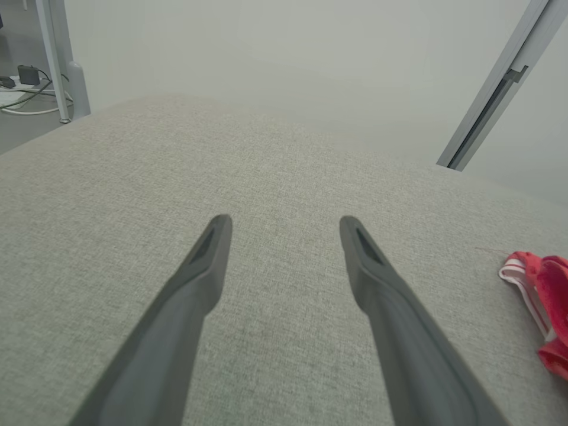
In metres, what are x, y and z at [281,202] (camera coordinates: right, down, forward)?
(-0.002, -0.009, 0.255)

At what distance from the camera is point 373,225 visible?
25.1 cm

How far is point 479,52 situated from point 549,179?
365 mm

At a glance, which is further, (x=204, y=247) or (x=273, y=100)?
(x=273, y=100)

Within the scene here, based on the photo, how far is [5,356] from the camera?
0.138 meters

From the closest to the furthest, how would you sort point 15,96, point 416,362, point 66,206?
point 416,362 → point 66,206 → point 15,96

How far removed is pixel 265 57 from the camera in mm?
644

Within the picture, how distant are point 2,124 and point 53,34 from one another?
427mm

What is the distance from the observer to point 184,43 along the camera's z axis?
67.0 centimetres

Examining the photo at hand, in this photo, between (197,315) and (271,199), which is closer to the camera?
(197,315)

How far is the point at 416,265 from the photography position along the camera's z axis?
0.735 ft

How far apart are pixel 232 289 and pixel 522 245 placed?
28.0cm

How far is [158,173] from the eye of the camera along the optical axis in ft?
0.856

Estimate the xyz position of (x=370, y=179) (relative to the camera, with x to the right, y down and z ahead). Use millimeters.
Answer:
(96, -37, 318)

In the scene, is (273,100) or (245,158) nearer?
(245,158)

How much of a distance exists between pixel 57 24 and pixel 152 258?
0.939 m

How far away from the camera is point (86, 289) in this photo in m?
0.170

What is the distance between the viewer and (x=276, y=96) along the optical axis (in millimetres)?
692

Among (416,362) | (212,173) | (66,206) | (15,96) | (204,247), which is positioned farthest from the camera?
(15,96)

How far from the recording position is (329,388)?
15.1cm

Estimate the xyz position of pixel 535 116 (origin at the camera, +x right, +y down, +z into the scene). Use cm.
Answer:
(54.4, -20.8, 58.5)

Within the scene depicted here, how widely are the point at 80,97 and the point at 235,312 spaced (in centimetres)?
96.3

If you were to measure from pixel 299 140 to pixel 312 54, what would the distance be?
14.07 inches
